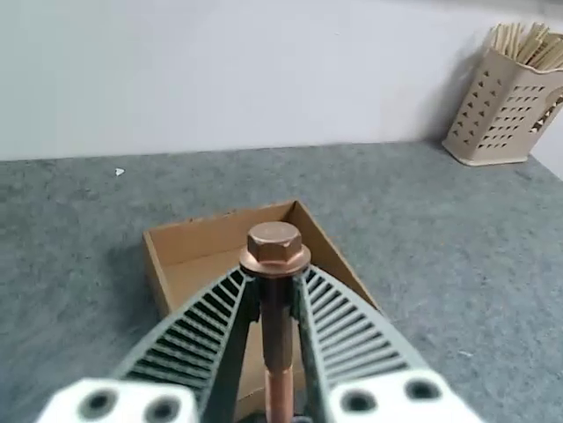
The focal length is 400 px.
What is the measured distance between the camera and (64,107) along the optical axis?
0.412m

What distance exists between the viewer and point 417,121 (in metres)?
0.615

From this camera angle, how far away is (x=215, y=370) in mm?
86

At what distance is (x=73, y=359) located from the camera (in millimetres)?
288

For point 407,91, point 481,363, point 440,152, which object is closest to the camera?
point 481,363

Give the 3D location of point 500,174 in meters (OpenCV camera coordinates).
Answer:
(0.340, -0.056, 0.619)

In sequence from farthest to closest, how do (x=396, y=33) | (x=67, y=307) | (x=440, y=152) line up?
(x=440, y=152)
(x=396, y=33)
(x=67, y=307)

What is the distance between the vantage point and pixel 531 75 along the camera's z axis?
1.756 feet

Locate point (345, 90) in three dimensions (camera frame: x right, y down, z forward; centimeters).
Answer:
(8.5, -16.0, 52.6)

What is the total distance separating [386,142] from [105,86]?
1.329 ft

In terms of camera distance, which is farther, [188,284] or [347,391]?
[188,284]

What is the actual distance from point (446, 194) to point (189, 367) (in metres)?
0.523

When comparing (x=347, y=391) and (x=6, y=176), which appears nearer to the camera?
(x=347, y=391)

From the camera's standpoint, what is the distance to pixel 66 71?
391 millimetres

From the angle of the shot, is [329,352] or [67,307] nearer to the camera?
[329,352]

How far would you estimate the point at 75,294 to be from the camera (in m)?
0.326

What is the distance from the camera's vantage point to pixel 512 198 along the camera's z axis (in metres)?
0.573

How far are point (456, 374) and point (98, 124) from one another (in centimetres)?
43.3

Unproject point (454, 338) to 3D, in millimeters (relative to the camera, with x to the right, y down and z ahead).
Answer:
(160, 117, 368)

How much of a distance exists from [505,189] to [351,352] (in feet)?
1.952

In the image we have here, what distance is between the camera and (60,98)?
0.405 m

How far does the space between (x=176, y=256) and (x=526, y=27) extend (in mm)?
581

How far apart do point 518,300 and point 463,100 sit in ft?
1.089
